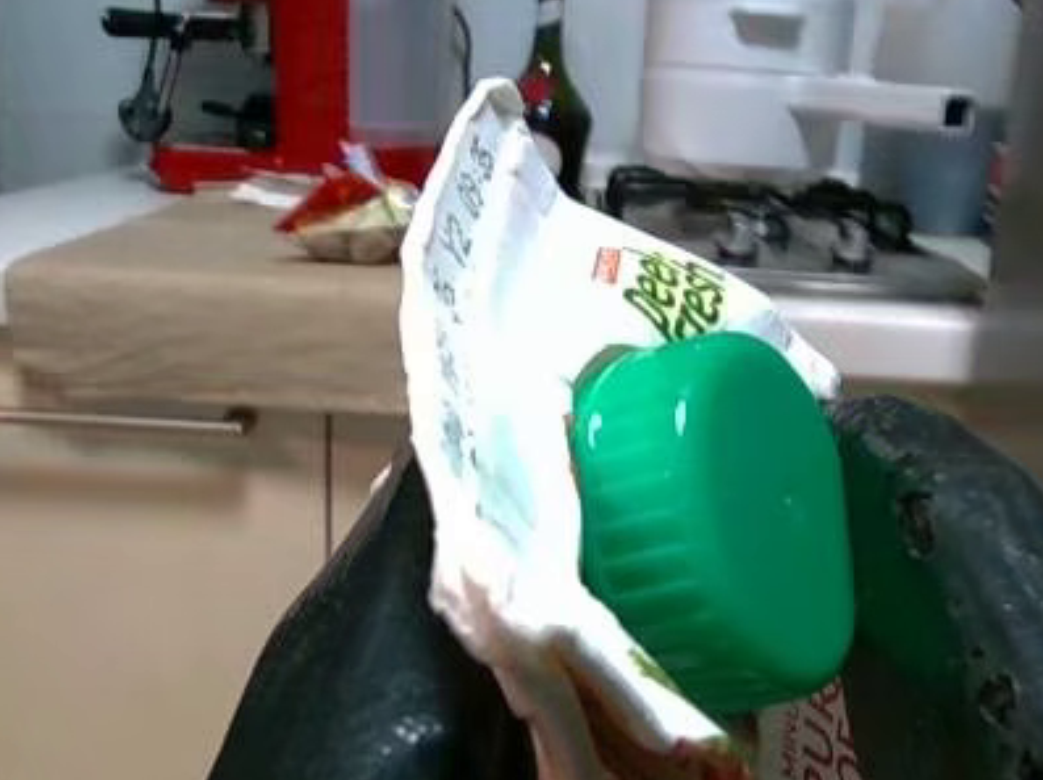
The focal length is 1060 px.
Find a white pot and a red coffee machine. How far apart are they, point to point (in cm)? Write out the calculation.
White pot: pixel (757, 59), depth ≈ 88.2 cm
Red coffee machine: pixel (290, 17), depth ≈ 89.9 cm
Difference across the image ≈ 39.7 cm
Depth difference = 89.9 − 88.2 = 1.7 cm
Distance = √(difference across the image² + depth difference²) = √(39.7² + 1.7²) = 39.7 cm
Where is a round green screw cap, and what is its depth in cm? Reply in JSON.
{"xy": [681, 542], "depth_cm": 7.0}
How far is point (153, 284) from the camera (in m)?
0.606
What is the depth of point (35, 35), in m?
1.099
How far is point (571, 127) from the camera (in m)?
1.025
